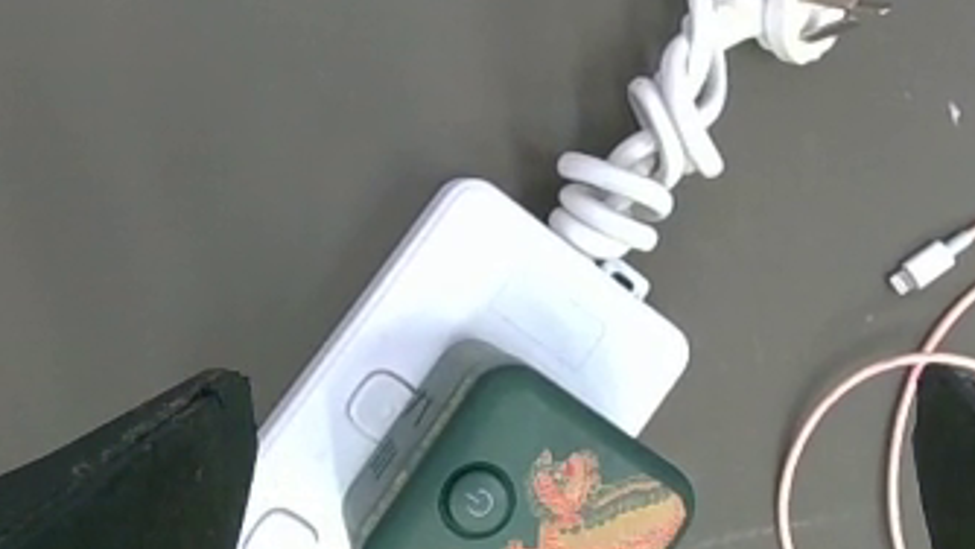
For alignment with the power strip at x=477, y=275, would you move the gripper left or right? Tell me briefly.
The power strip at x=477, y=275? left.
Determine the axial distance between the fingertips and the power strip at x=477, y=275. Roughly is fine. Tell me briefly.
99 mm from the fingertips.
